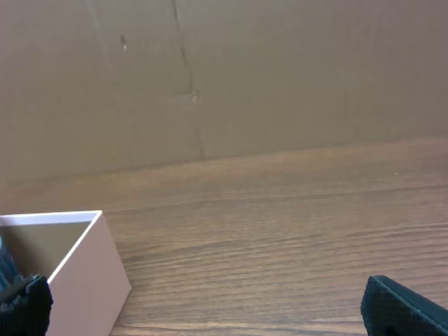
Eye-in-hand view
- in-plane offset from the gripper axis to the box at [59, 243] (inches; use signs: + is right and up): -6.0, -5.5
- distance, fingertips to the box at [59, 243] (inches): 11.7
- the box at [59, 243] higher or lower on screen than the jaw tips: higher
